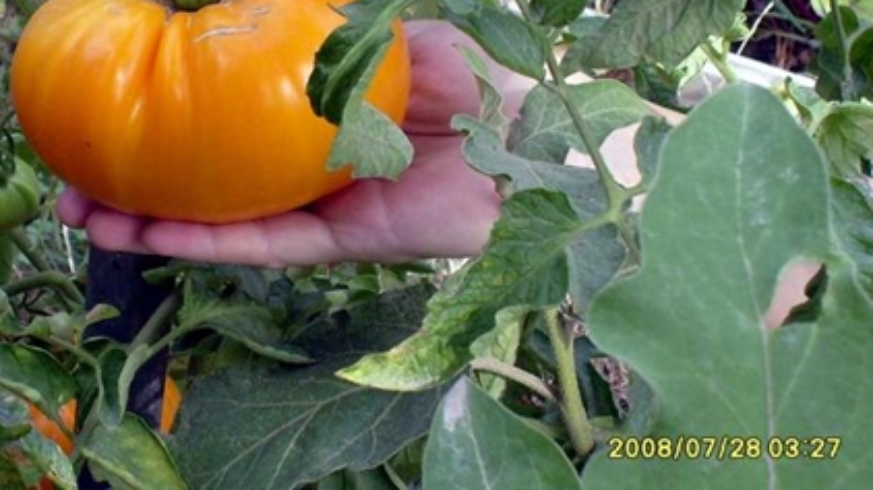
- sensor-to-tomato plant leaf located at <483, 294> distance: 783 mm
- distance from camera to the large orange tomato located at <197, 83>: 875 mm
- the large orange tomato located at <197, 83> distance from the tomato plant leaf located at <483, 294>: 150 mm
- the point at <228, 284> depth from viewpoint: 974 mm
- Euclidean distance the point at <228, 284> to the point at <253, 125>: 122 mm
